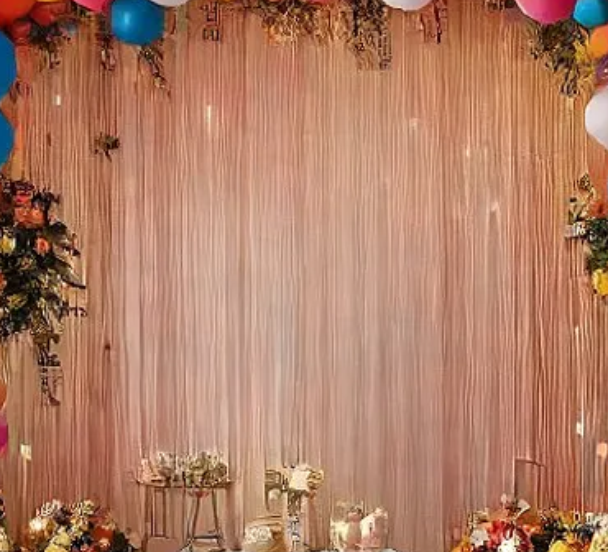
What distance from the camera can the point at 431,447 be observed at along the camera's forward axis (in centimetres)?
580

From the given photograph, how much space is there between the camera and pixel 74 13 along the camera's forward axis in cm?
500

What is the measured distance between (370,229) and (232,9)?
95 cm

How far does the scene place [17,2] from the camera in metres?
4.35

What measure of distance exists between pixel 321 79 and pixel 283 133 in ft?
0.80

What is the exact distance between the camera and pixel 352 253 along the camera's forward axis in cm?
580

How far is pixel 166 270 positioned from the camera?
580cm

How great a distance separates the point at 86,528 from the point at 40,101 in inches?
61.3

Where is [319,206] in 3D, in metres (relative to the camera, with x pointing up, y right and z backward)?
(0.26, 0.06, -5.78)

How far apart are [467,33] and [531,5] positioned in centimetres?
131

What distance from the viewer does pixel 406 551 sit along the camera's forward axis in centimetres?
578

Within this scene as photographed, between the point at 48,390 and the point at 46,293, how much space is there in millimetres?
478

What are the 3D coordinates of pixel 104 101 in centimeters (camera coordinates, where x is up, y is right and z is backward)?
(64, -74, -578)

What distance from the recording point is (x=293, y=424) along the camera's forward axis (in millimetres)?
5756

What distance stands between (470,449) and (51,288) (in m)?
1.64

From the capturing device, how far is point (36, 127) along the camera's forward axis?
576 cm

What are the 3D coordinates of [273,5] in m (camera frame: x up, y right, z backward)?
(0.97, -0.11, -5.64)

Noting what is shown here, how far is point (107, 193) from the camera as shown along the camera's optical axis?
578 cm
